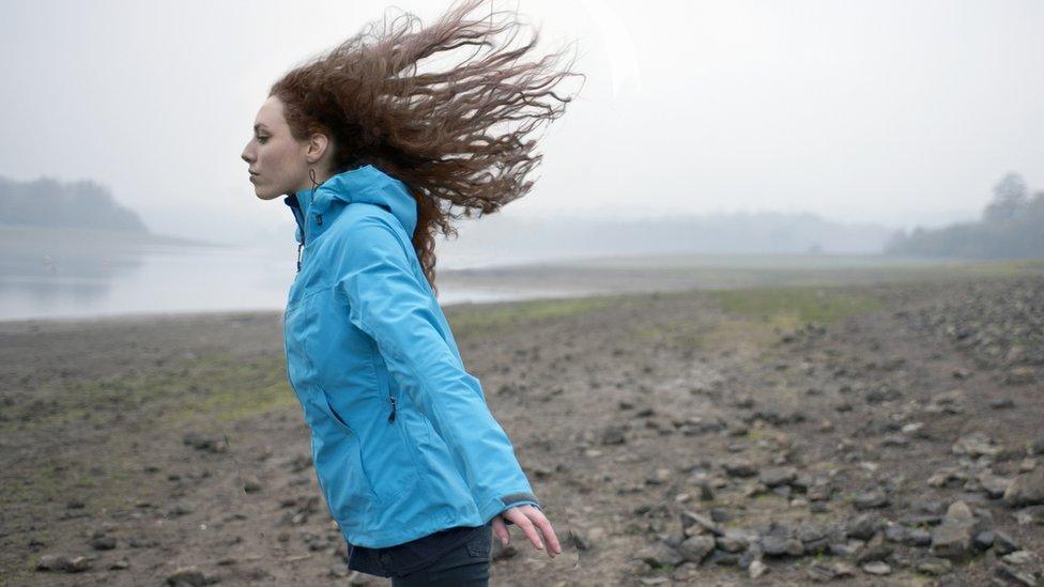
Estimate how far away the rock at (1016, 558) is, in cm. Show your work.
Opposite edges: (1001, 560), (1036, 555)
True size ≈ 18.8 cm
Size in pixels = √((1036 - 1001)² + (560 - 555)²) = 35 px
Focal length ≈ 930 px
Distance = focal length × true size / size in pixels = 930 × 18.8 / 35 = 499.5 cm
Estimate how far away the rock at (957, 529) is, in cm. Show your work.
Opposite edges: (954, 501), (954, 557)
True size ≈ 31.7 cm
Size in pixels = 557 - 501 = 56 px
Distance = focal length × true size / size in pixels = 930 × 31.7 / 56 = 526.4 cm
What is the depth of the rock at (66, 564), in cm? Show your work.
Opposite edges: (36, 563), (91, 565)
True size ≈ 34.7 cm
Size in pixels = √((91 - 36)² + (565 - 563)²) = 55 px
Distance = focal length × true size / size in pixels = 930 × 34.7 / 55 = 586.7 cm
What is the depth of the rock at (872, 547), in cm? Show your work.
Opposite edges: (858, 565), (886, 540)
True size ≈ 21.8 cm
Size in pixels = √((886 - 858)² + (565 - 540)²) = 38 px
Distance = focal length × true size / size in pixels = 930 × 21.8 / 38 = 533.5 cm
